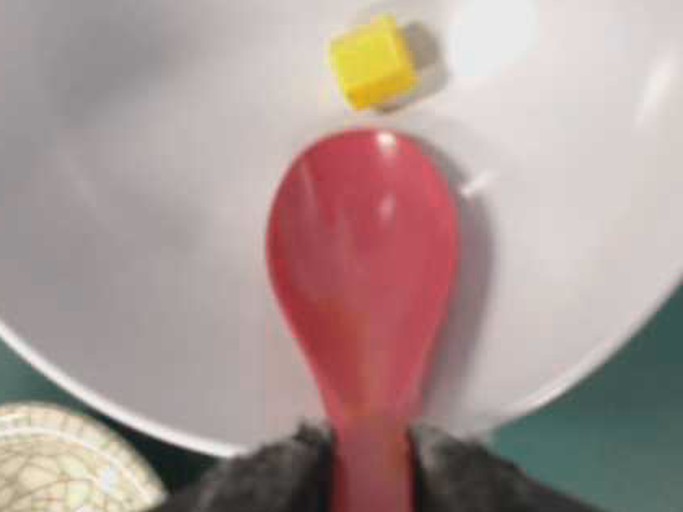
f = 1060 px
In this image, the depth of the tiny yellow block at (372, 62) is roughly 8in.
